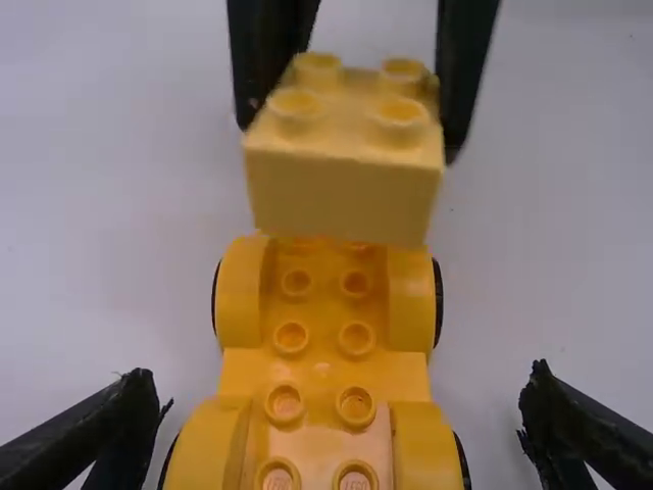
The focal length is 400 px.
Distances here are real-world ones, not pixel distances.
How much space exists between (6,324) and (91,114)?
4.76 inches

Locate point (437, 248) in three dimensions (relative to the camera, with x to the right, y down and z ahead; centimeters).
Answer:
(3.7, 0.0, 14.7)

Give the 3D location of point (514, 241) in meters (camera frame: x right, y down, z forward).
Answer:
(0.067, -0.003, 0.149)

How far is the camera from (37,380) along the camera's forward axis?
0.388 ft

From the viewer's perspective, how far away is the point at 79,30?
10.45 inches

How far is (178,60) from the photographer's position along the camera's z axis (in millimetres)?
238

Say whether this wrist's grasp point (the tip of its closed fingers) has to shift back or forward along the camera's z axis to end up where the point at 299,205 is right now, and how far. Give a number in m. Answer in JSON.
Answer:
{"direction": "back", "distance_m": 0.024}

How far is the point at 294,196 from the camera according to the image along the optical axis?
0.229 ft

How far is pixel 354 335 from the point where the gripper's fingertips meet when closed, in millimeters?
14

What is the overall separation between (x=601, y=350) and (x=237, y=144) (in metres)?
0.164

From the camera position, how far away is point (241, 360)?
0.317ft

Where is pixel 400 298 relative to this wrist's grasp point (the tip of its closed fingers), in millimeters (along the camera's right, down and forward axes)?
(16, -22, 3)

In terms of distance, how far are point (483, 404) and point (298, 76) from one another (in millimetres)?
98

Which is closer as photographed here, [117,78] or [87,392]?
[87,392]

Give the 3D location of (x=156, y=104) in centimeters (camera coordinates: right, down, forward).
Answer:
(-9.4, -7.6, 20.9)

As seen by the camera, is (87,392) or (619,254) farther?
(619,254)

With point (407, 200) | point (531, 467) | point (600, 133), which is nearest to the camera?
point (407, 200)

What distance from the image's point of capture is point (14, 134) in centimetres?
19.4

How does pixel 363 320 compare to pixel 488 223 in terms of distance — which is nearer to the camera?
pixel 363 320

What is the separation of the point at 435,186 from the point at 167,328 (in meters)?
0.101

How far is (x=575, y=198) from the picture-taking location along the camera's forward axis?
16.2cm

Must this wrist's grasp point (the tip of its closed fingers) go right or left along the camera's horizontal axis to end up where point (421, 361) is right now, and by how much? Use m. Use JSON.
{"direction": "right", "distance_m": 0.021}

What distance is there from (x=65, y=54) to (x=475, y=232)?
0.871ft

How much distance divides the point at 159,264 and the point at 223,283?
0.057m

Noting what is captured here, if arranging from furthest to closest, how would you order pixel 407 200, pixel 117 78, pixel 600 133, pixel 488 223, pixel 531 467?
pixel 117 78 → pixel 600 133 → pixel 488 223 → pixel 531 467 → pixel 407 200

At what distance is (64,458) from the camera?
64 mm

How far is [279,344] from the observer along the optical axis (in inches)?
3.78
